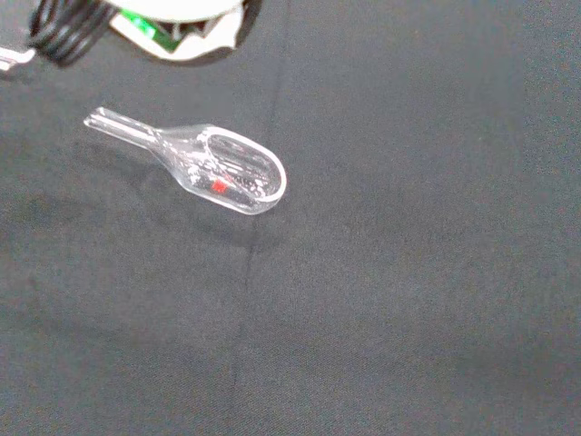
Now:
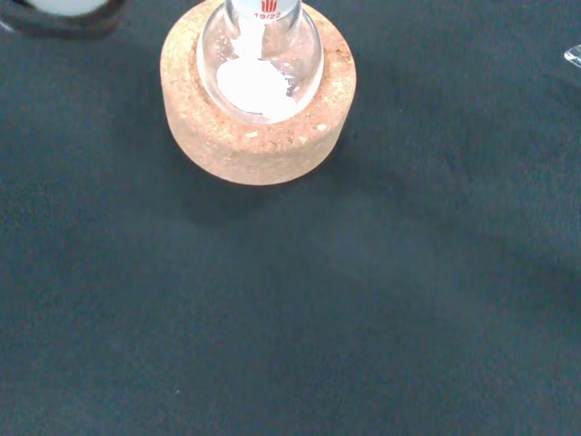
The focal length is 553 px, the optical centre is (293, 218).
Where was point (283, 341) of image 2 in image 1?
out of view
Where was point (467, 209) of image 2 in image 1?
out of view
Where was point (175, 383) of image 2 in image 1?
out of view
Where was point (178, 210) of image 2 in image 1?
out of view
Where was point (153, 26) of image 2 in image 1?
out of view
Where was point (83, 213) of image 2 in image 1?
out of view
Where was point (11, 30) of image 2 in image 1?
out of view
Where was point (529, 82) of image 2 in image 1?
[57, 152]
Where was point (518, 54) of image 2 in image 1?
[47, 128]
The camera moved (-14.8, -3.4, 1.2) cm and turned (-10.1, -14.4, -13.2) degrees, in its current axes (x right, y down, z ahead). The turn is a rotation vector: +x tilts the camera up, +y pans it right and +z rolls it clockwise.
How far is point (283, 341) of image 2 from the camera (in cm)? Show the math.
In image 1: out of view, so can't triangulate
Depth ≈ 21.1 cm
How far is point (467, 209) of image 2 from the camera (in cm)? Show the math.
In image 1: out of view, so can't triangulate
Depth ≈ 24.5 cm
